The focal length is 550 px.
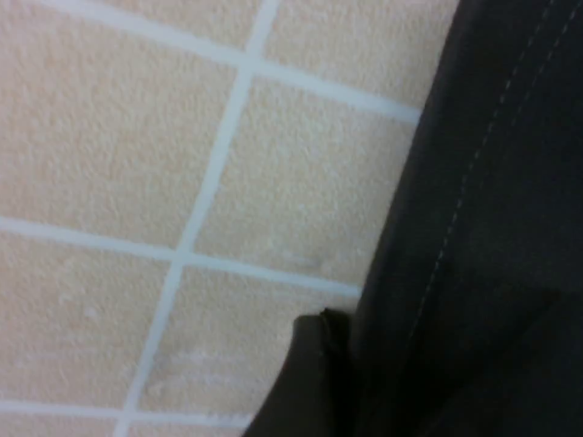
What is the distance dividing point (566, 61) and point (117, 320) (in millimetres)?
98

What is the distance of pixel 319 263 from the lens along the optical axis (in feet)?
0.367

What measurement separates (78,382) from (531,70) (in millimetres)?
106

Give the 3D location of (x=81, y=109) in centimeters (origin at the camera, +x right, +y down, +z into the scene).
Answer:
(-3.4, -1.8, 8.8)

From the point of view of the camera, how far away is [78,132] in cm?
8.9

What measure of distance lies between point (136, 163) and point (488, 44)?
65 millimetres

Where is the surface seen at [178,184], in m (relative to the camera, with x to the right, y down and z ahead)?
(-0.020, -0.006, 0.097)

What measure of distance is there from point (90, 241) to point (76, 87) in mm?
27

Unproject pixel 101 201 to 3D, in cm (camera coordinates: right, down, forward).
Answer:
(-3.3, -0.3, 9.5)

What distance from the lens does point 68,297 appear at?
0.331 ft

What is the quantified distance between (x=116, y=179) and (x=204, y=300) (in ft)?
0.100

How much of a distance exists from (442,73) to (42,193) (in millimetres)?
72

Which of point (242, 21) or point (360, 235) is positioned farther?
point (360, 235)

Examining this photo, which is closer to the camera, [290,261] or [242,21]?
[242,21]

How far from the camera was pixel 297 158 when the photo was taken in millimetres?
101

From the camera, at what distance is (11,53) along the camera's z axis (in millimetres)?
82

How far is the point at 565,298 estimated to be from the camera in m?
0.126

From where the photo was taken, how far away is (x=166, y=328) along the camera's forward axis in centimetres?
10.9

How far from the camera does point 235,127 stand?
0.314ft

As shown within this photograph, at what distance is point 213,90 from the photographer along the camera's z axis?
92 mm
